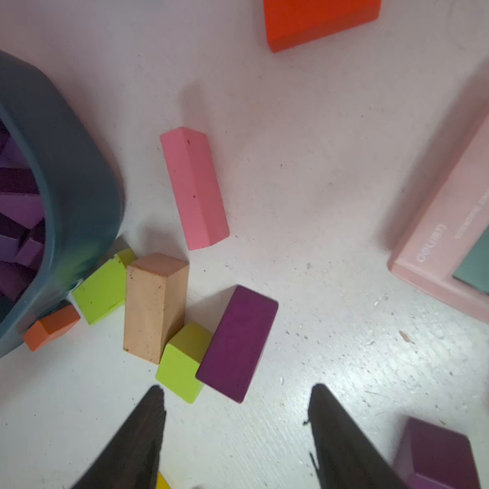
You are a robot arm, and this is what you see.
Operator: Seen from the wrist camera, if the gripper carried a box over to the bare-wood block @ (158, 274), which way would the gripper move, right or left?
Robot: Left.
Operator: Which side should I shove the bare-wood block @ (158, 274) from, left or right, so it slides out of the frame across the closer side edge?
Robot: Right.
Operator: If this photo were turned upside down, which would then appear lower in it: the pale pink bar or the purple brick @ (234, 352)?
Robot: The pale pink bar.
